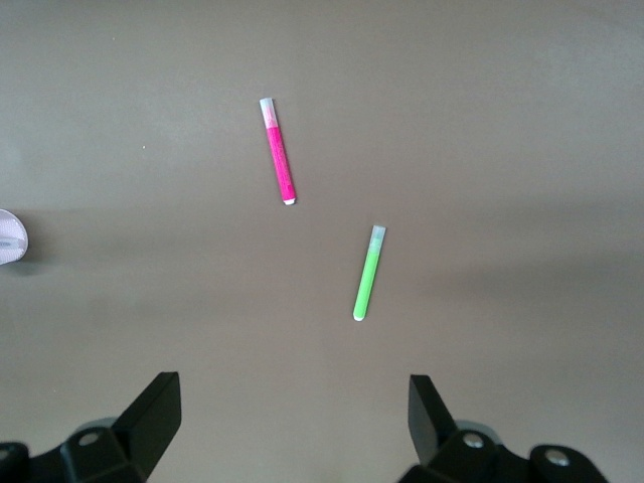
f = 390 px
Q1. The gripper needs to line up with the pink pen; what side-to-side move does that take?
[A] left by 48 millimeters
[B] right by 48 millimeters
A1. A

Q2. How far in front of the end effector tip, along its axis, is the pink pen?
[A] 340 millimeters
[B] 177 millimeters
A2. A

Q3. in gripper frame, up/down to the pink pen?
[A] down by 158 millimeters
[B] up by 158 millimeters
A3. B

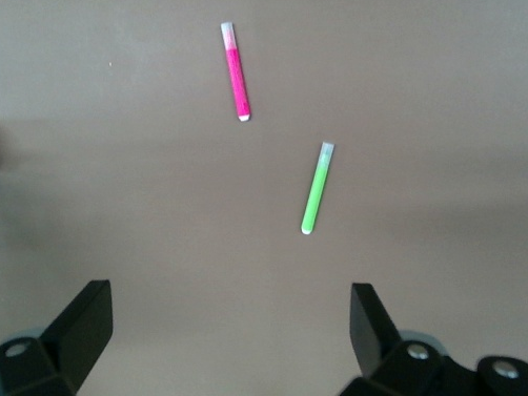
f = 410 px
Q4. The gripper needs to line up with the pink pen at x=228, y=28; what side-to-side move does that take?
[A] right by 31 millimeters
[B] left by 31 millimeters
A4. B

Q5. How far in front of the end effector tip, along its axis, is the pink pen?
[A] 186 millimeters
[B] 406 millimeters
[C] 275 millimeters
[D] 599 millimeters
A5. B

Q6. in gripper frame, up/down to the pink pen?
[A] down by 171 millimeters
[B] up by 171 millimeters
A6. B

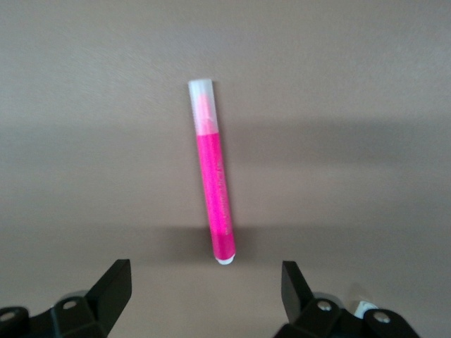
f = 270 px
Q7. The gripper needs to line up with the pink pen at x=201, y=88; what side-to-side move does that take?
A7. left by 6 millimeters

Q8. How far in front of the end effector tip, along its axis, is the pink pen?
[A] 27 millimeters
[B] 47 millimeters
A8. A

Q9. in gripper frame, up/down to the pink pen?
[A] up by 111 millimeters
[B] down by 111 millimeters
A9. A

